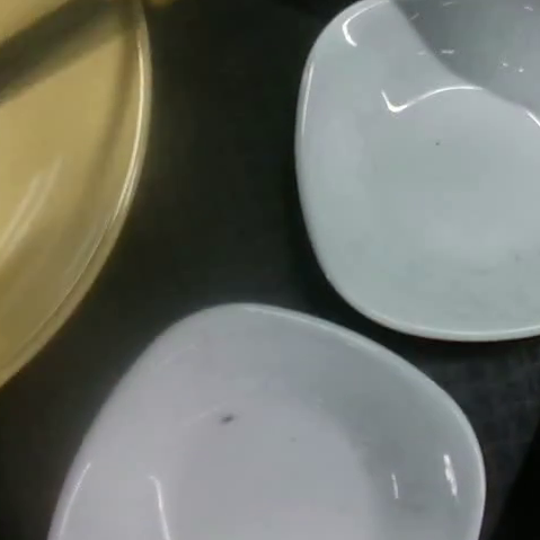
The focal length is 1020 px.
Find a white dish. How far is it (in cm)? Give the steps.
Location: (271, 504)
Edges: (74, 465), (483, 465)
Size in the image = 483 - 74 = 409 px
True size ≈ 12.8 cm
Depth = focal length * true size / size in the image = 1020 * 12.8 / 409 = 31.9 cm
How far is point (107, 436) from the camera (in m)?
0.323
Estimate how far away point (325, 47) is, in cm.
34.7
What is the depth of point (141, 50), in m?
0.288
